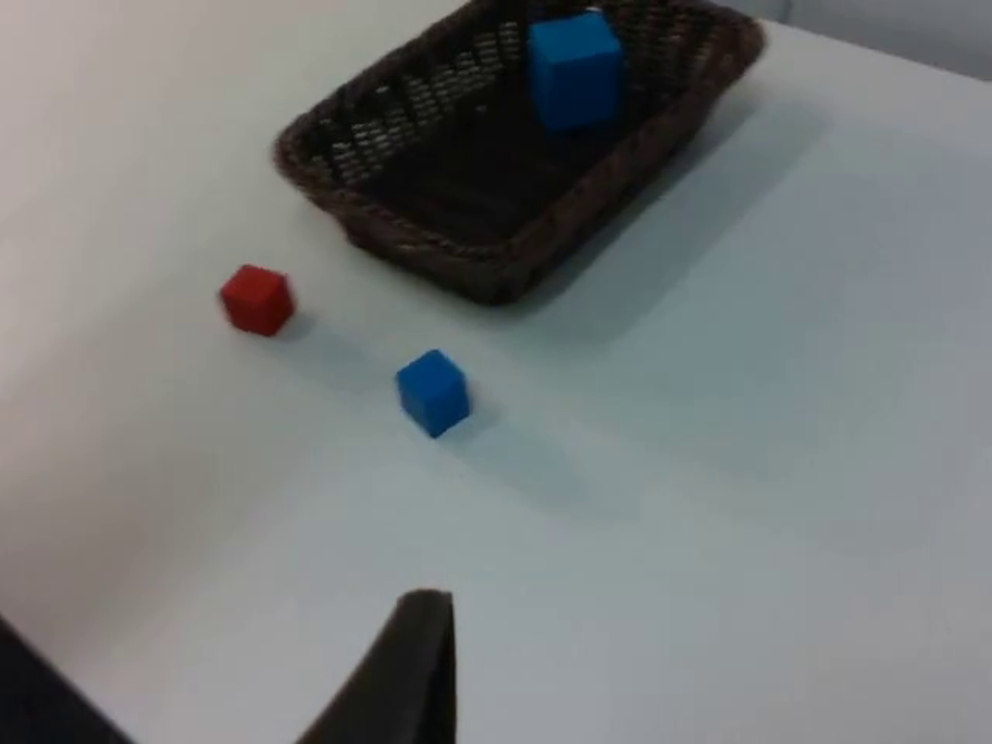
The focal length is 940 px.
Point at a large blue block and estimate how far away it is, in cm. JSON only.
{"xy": [577, 68], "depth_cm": 60.9}
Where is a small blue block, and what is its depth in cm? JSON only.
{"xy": [434, 389], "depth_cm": 48.1}
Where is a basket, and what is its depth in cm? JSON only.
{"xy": [467, 264], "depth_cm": 50.0}
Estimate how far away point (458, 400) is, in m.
0.494
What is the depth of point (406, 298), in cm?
57.2
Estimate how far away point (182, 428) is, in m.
0.516
